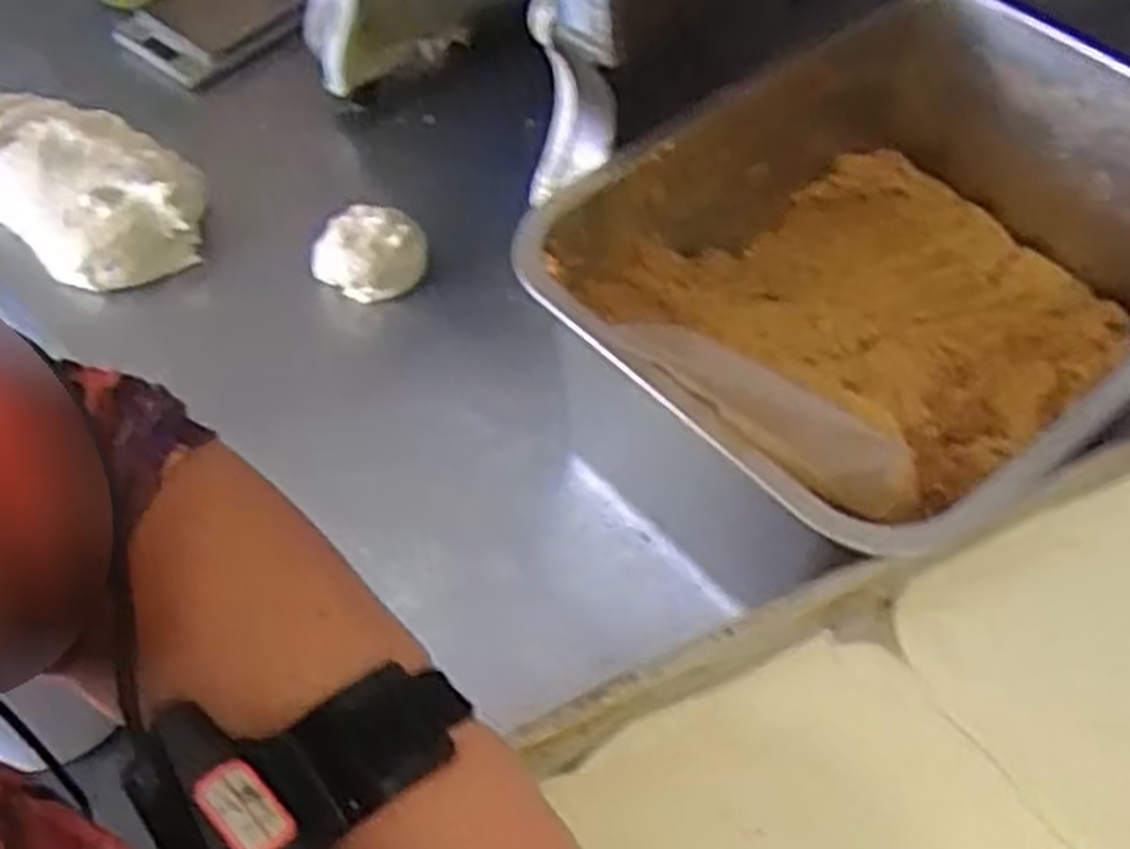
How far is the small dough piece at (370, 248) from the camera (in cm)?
71.9
